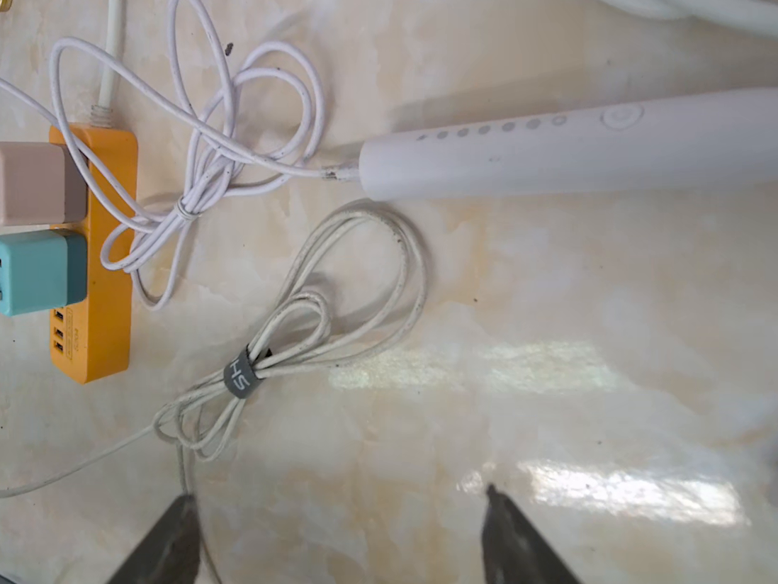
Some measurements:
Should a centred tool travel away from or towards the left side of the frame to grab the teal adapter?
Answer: towards
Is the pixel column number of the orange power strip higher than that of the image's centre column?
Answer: no
